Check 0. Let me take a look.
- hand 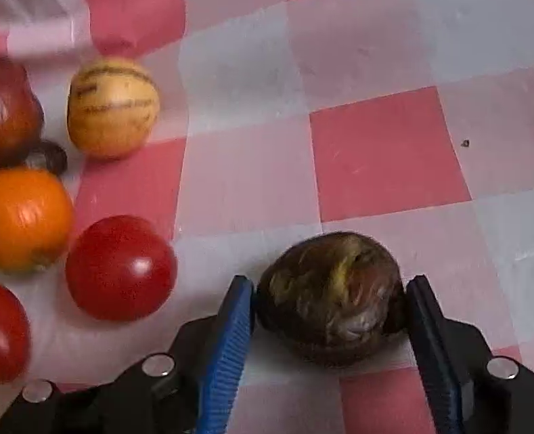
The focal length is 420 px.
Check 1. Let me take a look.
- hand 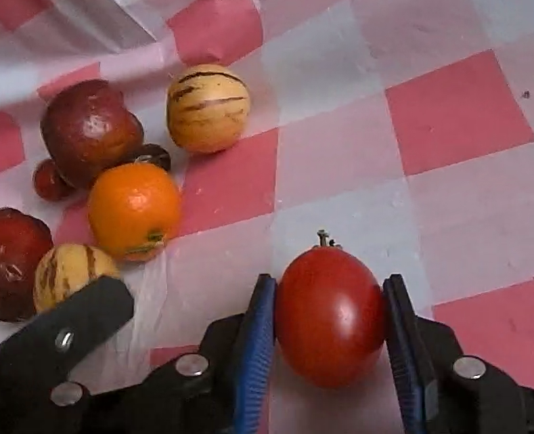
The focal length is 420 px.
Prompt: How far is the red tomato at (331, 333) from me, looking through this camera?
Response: ~0.104 metres

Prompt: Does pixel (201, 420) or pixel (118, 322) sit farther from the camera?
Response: pixel (118, 322)

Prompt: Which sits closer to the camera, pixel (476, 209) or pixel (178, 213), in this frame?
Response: pixel (476, 209)

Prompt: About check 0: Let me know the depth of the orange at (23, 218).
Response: ~0.138 metres

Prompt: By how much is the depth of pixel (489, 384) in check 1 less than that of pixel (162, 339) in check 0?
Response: 0.069 metres

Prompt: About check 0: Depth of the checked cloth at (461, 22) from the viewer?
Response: ~0.148 metres

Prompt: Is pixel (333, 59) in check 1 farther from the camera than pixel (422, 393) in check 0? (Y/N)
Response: Y

